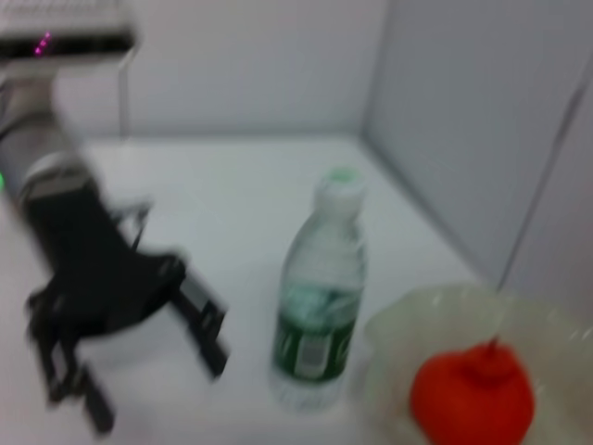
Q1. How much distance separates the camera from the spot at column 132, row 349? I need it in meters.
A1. The camera is 0.463 meters from the spot at column 132, row 349.

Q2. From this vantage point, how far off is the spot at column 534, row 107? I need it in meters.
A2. 0.520 meters, roughly.

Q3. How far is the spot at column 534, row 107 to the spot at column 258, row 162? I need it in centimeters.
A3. Just about 38.1 centimeters.

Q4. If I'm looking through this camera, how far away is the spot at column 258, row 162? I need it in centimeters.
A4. 78.4 centimeters or so.

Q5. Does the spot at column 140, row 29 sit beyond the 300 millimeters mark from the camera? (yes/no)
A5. yes

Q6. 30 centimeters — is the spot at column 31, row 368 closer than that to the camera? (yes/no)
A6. no

